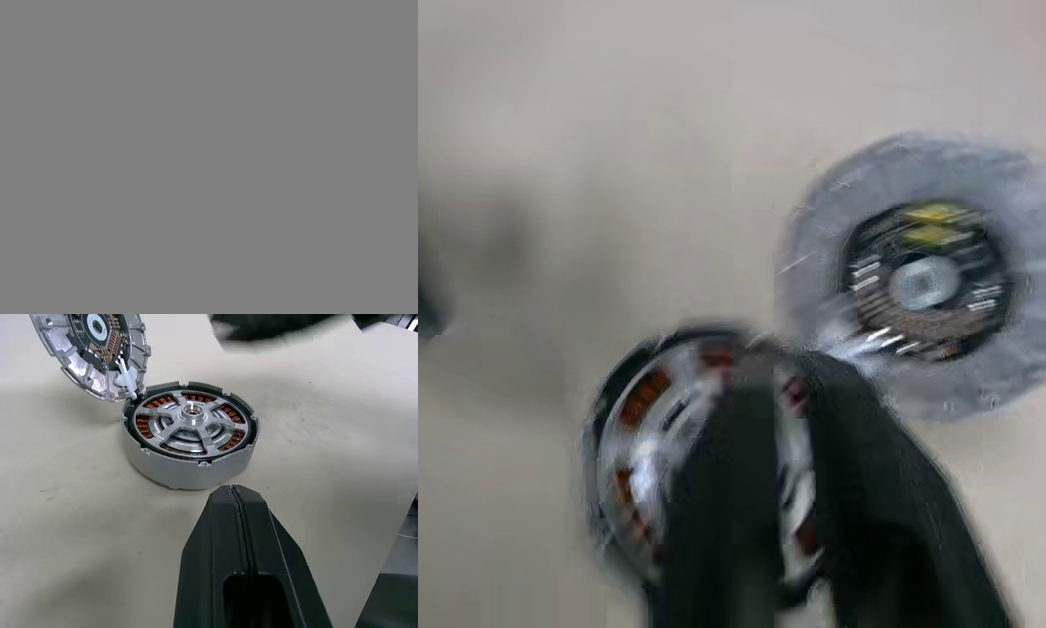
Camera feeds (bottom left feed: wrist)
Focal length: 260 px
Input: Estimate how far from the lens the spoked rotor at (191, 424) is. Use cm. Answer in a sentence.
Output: In this image, the depth of the spoked rotor at (191, 424) is roughly 17.1 centimeters.
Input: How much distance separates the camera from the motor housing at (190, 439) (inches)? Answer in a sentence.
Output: Relative to the camera, the motor housing at (190, 439) sits at a depth of 6.6 inches.
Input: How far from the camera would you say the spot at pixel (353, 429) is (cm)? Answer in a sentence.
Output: Relative to the camera, the spot at pixel (353, 429) sits at a depth of 23.3 centimeters.
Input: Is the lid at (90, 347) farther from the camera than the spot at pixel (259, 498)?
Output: Yes.
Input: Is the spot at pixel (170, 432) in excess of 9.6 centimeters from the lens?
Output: Yes.
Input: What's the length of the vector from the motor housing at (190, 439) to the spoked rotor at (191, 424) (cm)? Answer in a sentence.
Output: The actual distance between the motor housing at (190, 439) and the spoked rotor at (191, 424) is close to 1.1 centimeters.
